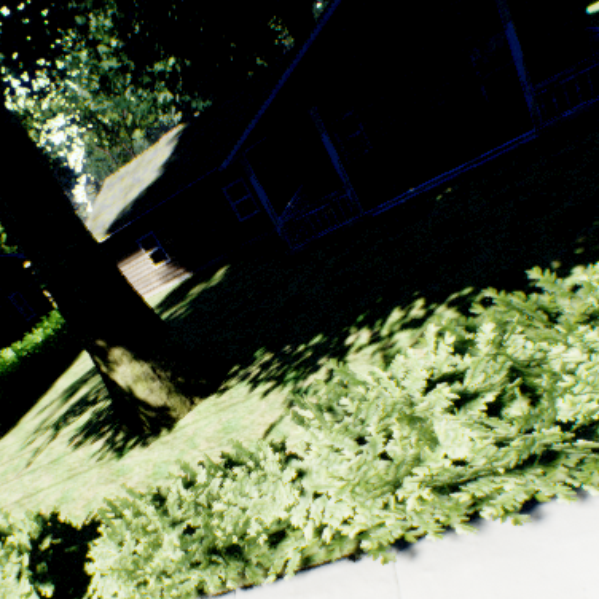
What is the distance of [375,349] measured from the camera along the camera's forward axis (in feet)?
29.3

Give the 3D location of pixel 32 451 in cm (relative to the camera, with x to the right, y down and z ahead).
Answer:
(-758, 432, 1312)

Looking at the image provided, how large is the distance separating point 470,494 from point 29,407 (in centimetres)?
1804

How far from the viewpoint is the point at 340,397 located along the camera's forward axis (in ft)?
18.9

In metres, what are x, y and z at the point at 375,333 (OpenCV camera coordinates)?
(1.30, 0.70, 9.47)

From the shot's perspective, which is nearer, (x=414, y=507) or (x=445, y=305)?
(x=414, y=507)

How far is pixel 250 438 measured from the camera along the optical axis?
8173mm

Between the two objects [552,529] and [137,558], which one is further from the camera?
[137,558]

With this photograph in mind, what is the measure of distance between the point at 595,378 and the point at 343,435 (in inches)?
84.6

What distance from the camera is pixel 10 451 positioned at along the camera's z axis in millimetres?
14181

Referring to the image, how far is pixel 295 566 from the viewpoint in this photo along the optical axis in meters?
4.97

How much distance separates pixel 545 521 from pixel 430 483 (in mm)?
972

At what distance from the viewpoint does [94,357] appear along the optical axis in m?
9.92

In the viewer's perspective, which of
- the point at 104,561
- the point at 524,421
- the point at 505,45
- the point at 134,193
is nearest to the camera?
the point at 524,421

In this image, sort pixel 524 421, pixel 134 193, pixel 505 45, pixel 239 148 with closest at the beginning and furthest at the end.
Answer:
pixel 524 421
pixel 239 148
pixel 134 193
pixel 505 45

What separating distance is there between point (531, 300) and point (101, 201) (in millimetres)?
24910

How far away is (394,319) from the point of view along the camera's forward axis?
9618 mm

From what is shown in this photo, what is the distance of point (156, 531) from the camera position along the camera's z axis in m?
5.65

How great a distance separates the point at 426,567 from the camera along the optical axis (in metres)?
4.50

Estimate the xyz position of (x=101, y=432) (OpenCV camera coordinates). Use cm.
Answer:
(-495, 333, 1181)

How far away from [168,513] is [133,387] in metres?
4.60

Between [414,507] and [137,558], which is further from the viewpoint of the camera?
[137,558]

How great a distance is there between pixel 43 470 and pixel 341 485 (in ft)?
31.7
